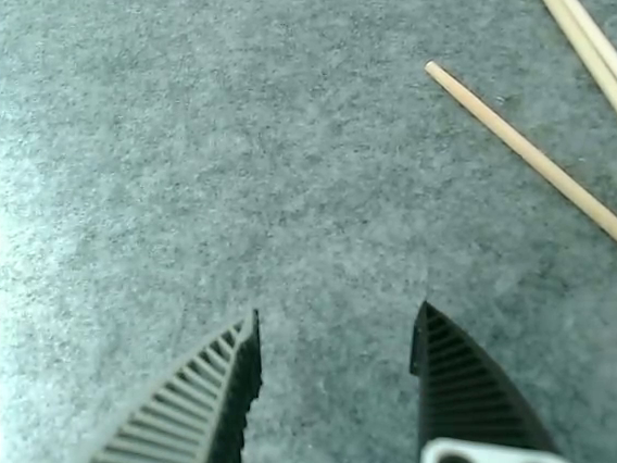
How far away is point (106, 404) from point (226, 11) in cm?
16.6

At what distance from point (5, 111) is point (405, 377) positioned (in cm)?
19.7

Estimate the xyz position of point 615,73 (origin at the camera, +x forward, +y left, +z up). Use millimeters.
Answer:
(171, -106, 55)

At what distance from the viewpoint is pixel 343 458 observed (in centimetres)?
13.9

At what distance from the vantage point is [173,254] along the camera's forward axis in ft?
0.57

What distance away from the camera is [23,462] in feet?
0.49

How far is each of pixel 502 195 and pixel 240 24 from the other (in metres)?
0.13

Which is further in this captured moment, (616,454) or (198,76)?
(198,76)

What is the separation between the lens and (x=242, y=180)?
7.15 inches

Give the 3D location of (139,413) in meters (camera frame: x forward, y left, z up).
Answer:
(0.090, 0.031, -0.034)

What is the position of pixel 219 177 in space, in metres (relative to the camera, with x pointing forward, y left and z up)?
(0.183, 0.033, 0.020)

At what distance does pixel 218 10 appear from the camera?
22.0cm

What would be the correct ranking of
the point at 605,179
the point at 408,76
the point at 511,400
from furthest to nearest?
the point at 408,76 → the point at 605,179 → the point at 511,400

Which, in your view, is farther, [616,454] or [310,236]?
[310,236]

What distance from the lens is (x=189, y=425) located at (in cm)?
8.7

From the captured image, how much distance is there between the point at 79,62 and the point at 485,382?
0.691 feet

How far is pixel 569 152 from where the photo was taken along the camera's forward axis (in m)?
0.17

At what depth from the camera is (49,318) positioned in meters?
0.17

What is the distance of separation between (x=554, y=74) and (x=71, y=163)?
0.613 feet

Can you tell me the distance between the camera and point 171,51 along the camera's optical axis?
0.21 meters

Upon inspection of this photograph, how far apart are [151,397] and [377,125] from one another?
0.13m

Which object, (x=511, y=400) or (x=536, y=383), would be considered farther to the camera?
(x=536, y=383)

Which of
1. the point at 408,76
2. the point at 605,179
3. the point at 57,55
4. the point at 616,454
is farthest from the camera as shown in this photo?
the point at 57,55
